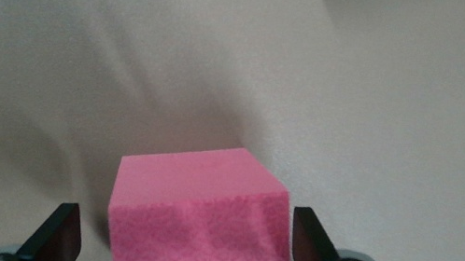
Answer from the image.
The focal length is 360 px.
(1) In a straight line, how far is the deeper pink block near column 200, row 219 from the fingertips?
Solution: The fingertips are 0.051 metres from the deeper pink block near column 200, row 219.
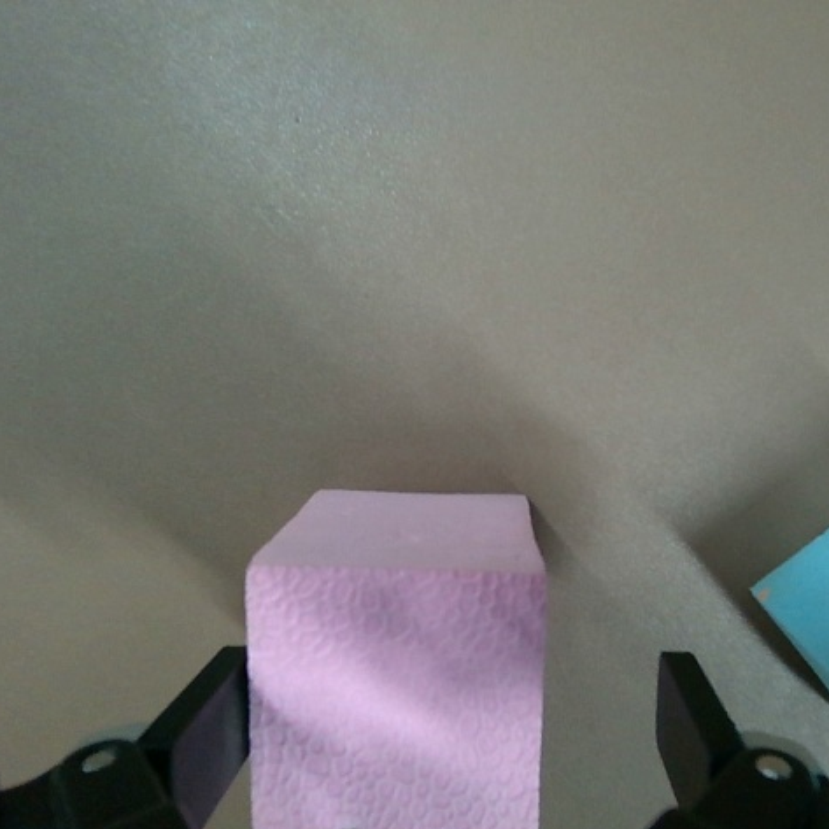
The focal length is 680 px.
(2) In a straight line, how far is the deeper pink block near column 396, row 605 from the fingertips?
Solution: The fingertips are 0.046 metres from the deeper pink block near column 396, row 605.
